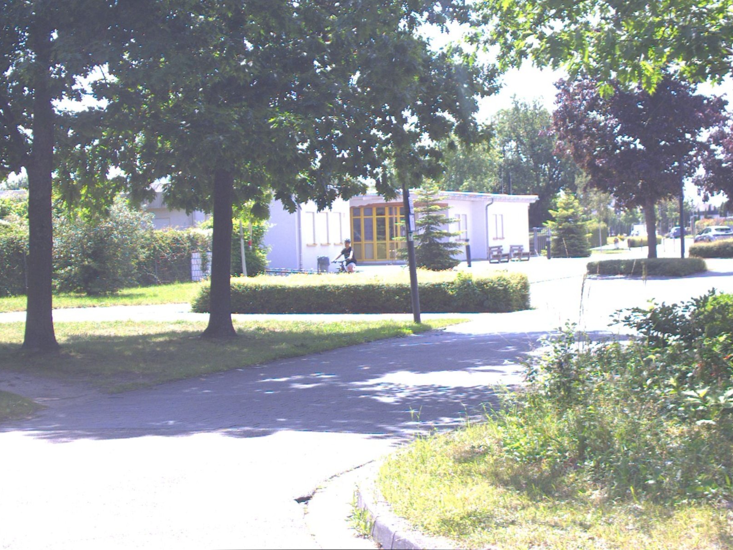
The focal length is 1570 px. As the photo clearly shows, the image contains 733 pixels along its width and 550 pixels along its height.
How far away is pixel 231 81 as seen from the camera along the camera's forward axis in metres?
22.8

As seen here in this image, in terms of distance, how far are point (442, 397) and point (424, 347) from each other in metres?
6.76

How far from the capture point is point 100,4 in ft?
62.6

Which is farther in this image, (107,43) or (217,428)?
(107,43)

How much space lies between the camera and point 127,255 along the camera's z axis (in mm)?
41939

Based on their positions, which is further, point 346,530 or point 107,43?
point 107,43

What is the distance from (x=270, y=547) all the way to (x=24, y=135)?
1596 cm

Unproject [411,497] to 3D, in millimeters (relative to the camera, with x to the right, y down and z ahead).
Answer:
(266, 1306, 9277)

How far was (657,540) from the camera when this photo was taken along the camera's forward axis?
7803mm

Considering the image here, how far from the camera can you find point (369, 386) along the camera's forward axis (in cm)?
1779

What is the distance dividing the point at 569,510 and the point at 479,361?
12.2 m

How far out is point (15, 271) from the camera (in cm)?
4227

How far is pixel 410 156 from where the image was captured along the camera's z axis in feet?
91.3

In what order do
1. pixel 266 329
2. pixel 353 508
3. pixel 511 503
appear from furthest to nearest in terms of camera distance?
pixel 266 329 > pixel 353 508 > pixel 511 503

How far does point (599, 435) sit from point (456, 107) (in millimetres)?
16178

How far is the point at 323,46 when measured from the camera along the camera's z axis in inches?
905

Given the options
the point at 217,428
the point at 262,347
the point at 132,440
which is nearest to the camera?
the point at 132,440

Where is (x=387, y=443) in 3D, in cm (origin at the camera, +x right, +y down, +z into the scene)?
(17, 139, 1303)

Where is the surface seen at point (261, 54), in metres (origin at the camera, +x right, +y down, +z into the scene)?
(-1.50, -3.14, 22.51)

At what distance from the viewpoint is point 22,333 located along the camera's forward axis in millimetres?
27905

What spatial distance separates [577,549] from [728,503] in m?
1.31

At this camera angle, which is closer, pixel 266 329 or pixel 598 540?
pixel 598 540

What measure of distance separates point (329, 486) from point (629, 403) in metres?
2.32
